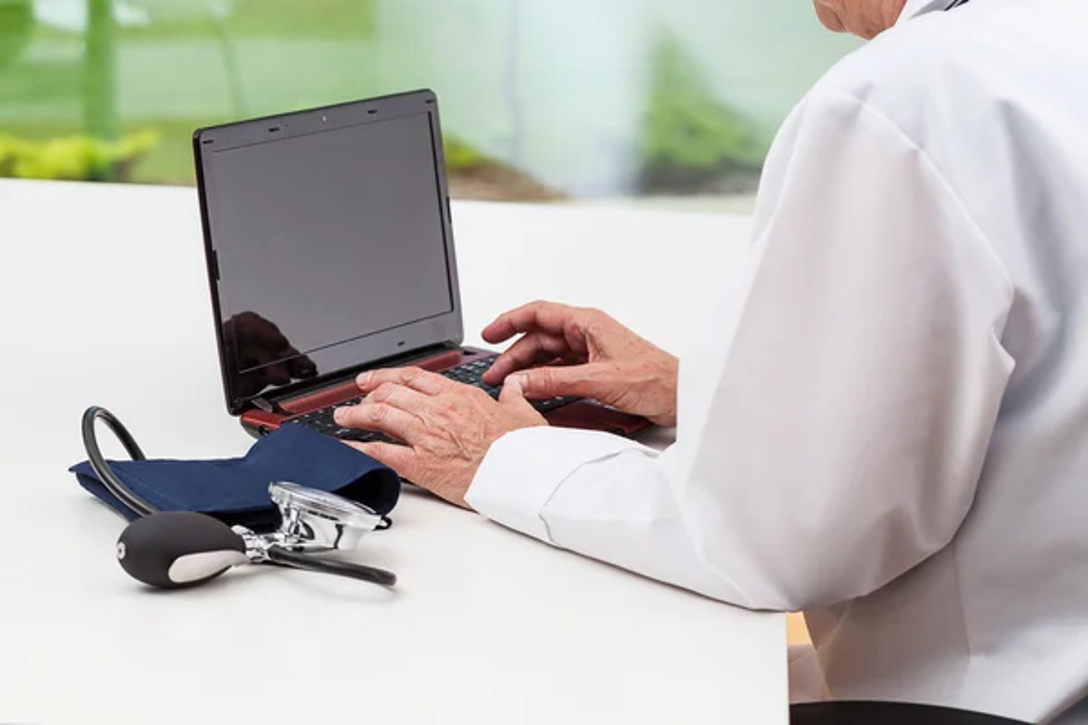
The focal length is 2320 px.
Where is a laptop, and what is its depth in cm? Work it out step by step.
Pixel: (338, 261)
Opposite edges: (247, 120), (555, 425)
Size in pixels = √((555 - 247)² + (425 - 120)²) = 433 px
Actual size ≈ 35.5 cm
Depth = focal length × actual size / size in pixels = 2320 × 35.5 / 433 = 190.2 cm
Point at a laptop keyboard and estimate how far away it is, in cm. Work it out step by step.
Pixel: (454, 374)
Opposite edges: (287, 421), (577, 399)
Size in pixels = √((577 - 287)² + (421 - 399)²) = 291 px
Actual size ≈ 24.1 cm
Depth = focal length × actual size / size in pixels = 2320 × 24.1 / 291 = 192.1 cm
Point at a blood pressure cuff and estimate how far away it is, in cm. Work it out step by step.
Pixel: (252, 481)
Opposite edges: (86, 488), (394, 473)
Size in pixels = √((394 - 86)² + (488 - 473)²) = 308 px
Actual size ≈ 21.3 cm
Depth = focal length × actual size / size in pixels = 2320 × 21.3 / 308 = 160.4 cm
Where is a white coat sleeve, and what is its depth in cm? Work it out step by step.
Pixel: (800, 390)
Opposite edges: (648, 575), (958, 200)
Size in pixels = √((958 - 648)² + (575 - 200)²) = 487 px
Actual size ≈ 30.3 cm
Depth = focal length × actual size / size in pixels = 2320 × 30.3 / 487 = 144.3 cm
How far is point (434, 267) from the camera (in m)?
1.999
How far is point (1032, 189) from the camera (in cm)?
144.0
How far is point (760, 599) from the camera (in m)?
1.471
